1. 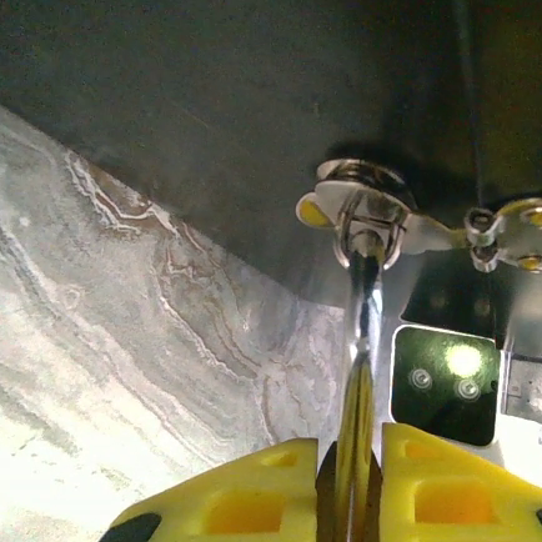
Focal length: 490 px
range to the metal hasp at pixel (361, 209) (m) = 0.076
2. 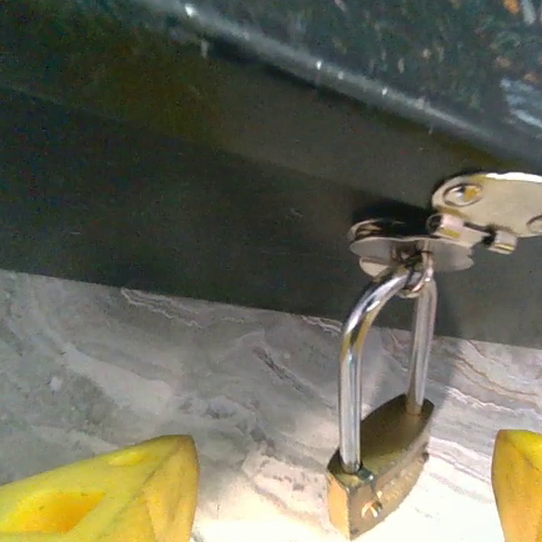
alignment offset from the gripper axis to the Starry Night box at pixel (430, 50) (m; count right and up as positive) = 0.010, 0.071
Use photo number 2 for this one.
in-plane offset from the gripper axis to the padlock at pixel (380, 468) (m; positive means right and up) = 0.008, -0.011
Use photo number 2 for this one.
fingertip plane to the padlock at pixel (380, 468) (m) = 0.008
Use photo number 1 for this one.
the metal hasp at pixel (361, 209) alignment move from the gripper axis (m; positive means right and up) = 0.003, 0.048
